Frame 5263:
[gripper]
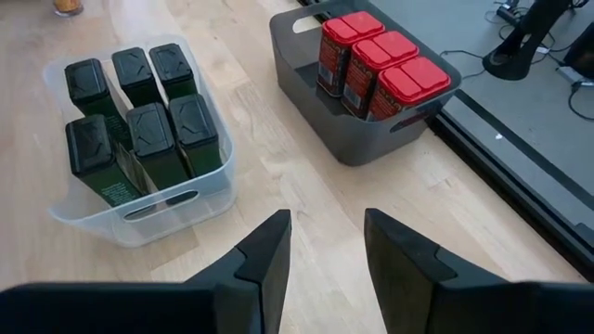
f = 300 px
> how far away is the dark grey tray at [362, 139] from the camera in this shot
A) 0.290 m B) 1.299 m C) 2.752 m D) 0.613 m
A
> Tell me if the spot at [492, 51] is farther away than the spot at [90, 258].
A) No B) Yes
B
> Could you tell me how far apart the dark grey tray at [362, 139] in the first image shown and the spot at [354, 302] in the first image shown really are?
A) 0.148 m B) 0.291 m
A
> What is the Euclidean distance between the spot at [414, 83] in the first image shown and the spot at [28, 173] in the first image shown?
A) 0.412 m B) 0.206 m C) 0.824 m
A
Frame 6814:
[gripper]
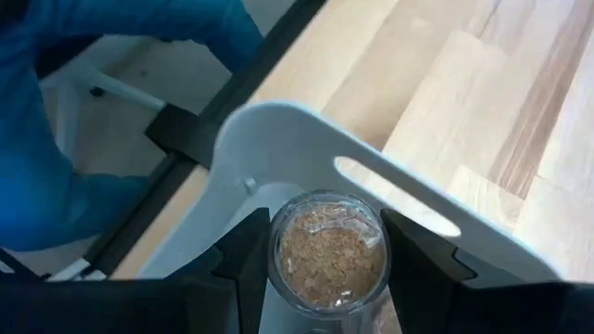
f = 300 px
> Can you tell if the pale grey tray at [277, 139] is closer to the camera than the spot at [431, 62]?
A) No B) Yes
B
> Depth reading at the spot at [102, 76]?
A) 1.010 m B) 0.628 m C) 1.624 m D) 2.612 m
A
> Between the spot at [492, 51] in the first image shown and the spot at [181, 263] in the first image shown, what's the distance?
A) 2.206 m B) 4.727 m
A
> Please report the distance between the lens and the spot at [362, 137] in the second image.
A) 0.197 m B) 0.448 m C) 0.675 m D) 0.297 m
A
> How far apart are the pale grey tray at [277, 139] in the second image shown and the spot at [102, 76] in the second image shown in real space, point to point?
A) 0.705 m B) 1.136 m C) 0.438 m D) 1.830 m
B
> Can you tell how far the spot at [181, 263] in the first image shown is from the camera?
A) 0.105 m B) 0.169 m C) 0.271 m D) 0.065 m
C
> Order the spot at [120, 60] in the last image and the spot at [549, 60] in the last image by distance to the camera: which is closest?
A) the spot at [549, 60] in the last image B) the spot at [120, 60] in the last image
A
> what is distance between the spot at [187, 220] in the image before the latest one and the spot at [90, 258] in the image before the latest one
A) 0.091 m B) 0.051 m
A
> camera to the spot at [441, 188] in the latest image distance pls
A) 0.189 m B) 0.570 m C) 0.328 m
A
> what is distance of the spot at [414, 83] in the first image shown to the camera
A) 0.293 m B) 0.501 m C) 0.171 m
A
